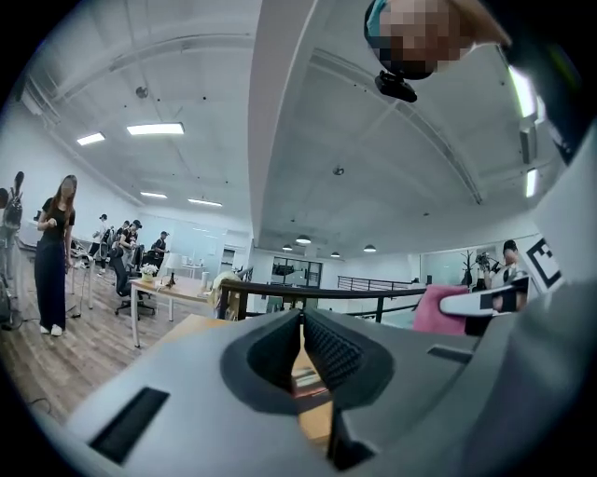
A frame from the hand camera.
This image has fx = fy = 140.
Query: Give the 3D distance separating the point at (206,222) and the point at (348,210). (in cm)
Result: 521.0 centimetres
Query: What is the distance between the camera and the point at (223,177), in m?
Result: 3.832 metres
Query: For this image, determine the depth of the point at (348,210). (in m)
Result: 4.455 metres
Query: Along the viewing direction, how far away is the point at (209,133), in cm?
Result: 229.6 centimetres
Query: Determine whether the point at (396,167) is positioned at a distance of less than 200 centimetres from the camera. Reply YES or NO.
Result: NO
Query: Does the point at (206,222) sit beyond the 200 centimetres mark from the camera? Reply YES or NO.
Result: YES
